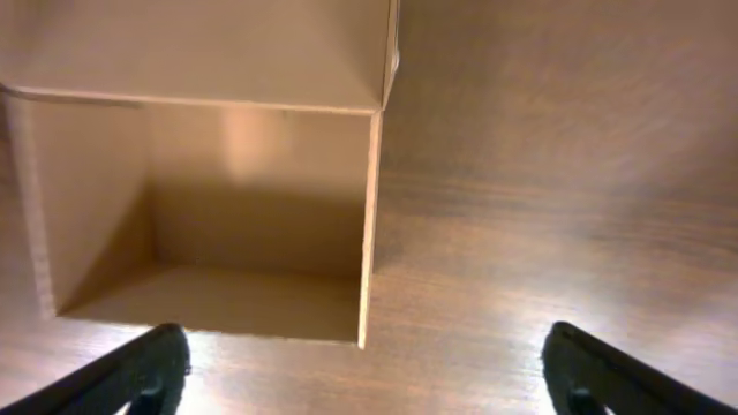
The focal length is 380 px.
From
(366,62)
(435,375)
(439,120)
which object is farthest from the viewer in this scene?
(435,375)

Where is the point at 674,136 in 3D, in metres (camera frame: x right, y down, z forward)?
(0.217, -0.052, 0.265)

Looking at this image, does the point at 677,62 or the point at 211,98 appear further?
the point at 677,62

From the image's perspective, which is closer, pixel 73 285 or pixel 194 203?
pixel 73 285

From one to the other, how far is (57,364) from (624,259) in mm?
521

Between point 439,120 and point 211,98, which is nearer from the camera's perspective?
point 211,98

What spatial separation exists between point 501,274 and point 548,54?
0.548 feet

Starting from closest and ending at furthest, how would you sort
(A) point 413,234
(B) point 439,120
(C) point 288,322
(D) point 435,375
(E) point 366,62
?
(E) point 366,62 < (C) point 288,322 < (B) point 439,120 < (A) point 413,234 < (D) point 435,375

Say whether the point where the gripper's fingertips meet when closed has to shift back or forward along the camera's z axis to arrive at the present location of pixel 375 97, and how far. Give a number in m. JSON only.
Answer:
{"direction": "forward", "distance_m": 0.086}

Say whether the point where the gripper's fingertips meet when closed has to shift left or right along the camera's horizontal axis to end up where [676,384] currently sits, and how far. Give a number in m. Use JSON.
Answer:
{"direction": "right", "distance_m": 0.053}

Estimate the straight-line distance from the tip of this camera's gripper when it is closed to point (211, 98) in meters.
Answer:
0.149

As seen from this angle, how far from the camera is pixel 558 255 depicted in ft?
0.966

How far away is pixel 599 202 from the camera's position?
281 mm

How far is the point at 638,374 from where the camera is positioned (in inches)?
2.60

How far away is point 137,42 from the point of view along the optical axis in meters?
0.189

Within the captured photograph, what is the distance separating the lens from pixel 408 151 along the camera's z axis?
0.280 meters

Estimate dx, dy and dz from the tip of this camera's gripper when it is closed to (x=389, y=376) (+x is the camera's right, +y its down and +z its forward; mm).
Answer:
(18, 117, 241)

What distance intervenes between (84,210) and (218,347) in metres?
0.166

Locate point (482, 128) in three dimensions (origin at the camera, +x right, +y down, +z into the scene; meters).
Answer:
(0.082, -0.058, 0.272)

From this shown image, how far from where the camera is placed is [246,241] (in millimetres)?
309

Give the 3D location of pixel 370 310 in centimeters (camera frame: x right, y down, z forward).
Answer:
(0.0, 8.7, 31.9)

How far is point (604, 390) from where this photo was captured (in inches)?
2.85

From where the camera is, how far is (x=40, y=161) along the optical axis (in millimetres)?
215

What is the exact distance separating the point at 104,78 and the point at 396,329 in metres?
0.268

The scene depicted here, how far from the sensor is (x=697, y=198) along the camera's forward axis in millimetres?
275

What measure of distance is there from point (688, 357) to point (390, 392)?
255 millimetres

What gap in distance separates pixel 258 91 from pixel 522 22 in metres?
0.185
